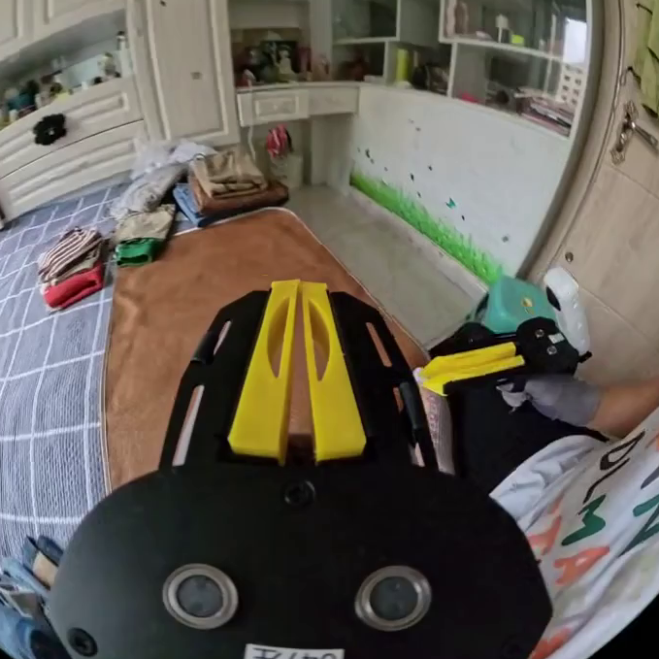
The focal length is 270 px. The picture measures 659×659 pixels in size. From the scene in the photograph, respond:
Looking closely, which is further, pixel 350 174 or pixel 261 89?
pixel 350 174

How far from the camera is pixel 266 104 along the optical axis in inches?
94.50

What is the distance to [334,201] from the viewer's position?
398.2cm

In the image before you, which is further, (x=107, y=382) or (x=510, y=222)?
(x=510, y=222)

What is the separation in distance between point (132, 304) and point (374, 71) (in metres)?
4.57

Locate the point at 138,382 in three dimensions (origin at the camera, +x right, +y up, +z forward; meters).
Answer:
(-0.817, -0.262, 1.004)

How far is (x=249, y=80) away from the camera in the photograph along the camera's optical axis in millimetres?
2425

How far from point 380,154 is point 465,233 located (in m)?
1.66

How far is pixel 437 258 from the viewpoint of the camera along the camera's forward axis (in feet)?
10.15

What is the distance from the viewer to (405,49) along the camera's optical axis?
7.262ft

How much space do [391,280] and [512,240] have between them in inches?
52.79

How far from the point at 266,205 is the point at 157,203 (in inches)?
34.46

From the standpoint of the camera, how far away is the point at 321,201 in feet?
12.97

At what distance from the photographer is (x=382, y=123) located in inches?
115.96

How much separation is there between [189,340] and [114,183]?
2.68 meters

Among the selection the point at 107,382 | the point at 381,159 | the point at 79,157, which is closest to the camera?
the point at 107,382

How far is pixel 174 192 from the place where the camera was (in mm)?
1775

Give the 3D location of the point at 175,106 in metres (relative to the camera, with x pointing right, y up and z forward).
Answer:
(-1.644, 2.361, 1.977)

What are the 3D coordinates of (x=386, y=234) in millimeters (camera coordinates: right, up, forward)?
(784, 1244, 3461)

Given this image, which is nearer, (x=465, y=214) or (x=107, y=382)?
(x=107, y=382)

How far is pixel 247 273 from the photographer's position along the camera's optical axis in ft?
4.89

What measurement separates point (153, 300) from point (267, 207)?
1.12 metres

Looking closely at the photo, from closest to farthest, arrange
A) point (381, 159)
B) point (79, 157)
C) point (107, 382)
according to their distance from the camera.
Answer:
point (107, 382), point (79, 157), point (381, 159)
